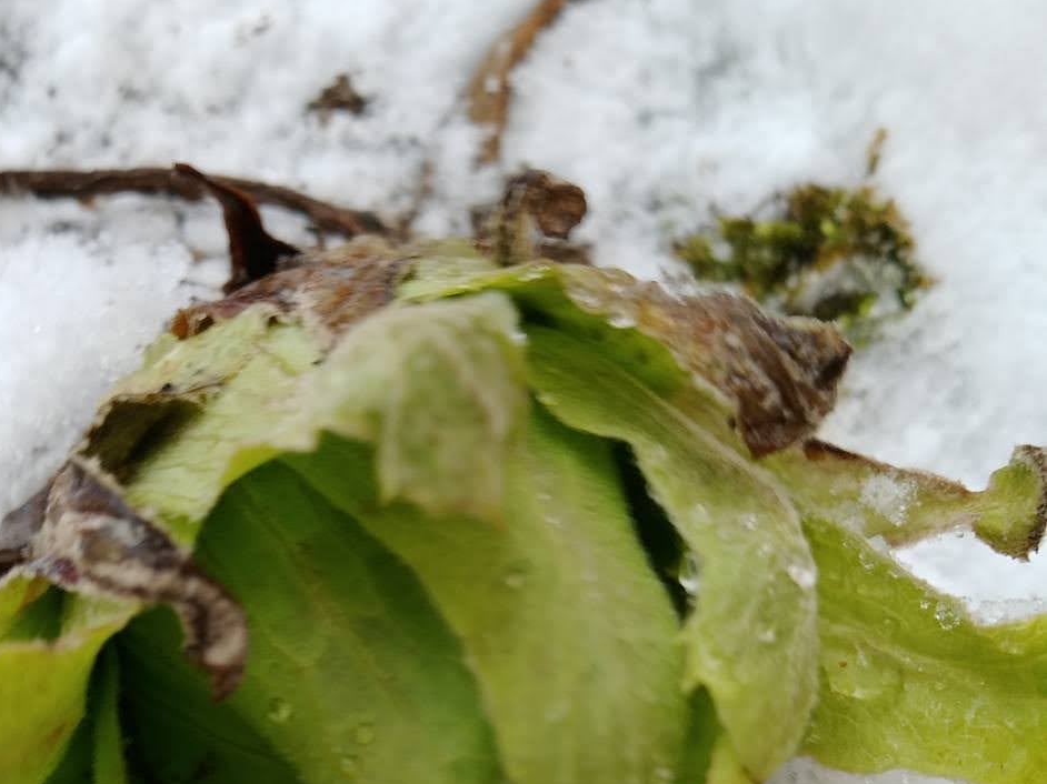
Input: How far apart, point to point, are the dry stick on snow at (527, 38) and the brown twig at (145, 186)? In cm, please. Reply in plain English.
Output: The Euclidean distance from the dry stick on snow at (527, 38) to the brown twig at (145, 186) measures 6.4 cm.
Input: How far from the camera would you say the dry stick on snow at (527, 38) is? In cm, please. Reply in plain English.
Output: Along the camera's viewing axis, the dry stick on snow at (527, 38) is 34.6 cm out.
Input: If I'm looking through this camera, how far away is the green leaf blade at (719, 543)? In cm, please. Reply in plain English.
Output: The green leaf blade at (719, 543) appears at a camera distance of 25.2 cm.
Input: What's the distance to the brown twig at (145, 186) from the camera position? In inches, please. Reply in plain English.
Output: The depth of the brown twig at (145, 186) is 13.5 in.
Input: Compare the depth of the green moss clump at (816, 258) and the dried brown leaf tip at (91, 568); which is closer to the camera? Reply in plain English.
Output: Looking at the green moss clump at (816, 258) and the dried brown leaf tip at (91, 568), what sits nearer the lens is the dried brown leaf tip.
